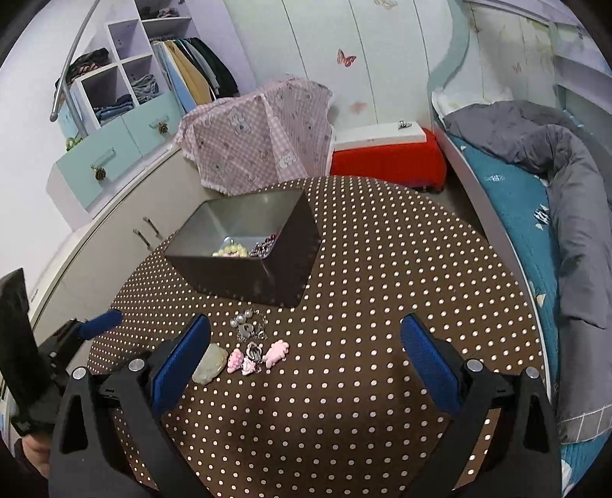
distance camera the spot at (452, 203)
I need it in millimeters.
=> Around 1209 millimetres.
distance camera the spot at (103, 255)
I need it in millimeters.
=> Around 598 millimetres.
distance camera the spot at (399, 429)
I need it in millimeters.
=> Around 114 millimetres.
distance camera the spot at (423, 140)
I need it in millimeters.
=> Around 1117 millimetres.
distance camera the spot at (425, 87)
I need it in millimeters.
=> Around 1113 millimetres.
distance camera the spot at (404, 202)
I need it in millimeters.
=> Around 268 millimetres.
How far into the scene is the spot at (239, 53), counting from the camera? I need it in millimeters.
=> Around 1110 millimetres.
